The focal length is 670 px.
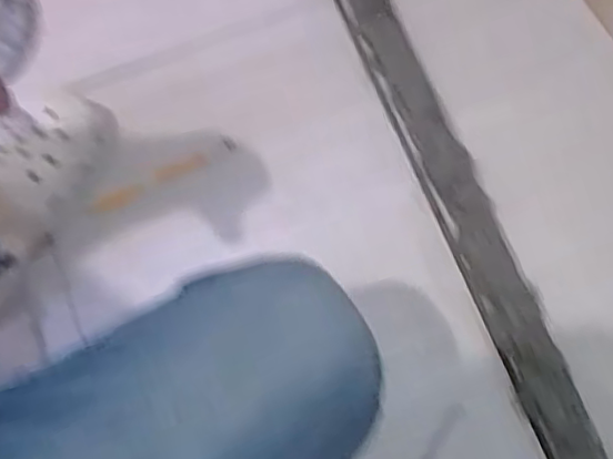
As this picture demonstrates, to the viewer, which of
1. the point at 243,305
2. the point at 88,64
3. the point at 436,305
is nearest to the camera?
the point at 243,305

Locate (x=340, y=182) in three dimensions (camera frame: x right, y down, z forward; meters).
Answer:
(0.037, -0.049, 0.704)

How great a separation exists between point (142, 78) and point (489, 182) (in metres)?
0.40

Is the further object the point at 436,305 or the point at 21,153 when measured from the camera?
the point at 21,153

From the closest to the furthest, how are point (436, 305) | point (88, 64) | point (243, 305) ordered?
point (243, 305) < point (436, 305) < point (88, 64)

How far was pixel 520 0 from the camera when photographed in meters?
0.72

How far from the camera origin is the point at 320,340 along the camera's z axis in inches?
15.52

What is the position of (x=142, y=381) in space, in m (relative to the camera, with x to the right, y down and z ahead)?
(-0.087, 0.083, 0.382)

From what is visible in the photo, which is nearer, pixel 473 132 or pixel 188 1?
pixel 473 132

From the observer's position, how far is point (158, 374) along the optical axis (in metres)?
0.38

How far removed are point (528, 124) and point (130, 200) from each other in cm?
41.8

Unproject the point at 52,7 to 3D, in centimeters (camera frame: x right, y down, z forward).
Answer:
(-28.1, -25.1, 82.2)

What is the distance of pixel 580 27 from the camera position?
69.7 centimetres

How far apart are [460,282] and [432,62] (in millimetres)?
241

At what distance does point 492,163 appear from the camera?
68.7 cm

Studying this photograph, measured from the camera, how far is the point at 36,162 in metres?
0.71

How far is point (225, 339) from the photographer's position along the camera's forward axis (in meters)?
0.39

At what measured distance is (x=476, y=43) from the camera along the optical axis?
70.7 cm

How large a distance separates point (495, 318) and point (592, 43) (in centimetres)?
32.0

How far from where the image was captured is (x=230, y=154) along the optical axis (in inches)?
29.19

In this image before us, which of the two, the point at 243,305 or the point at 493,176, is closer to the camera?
the point at 243,305

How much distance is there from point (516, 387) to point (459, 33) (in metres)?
0.38

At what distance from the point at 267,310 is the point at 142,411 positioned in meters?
0.09
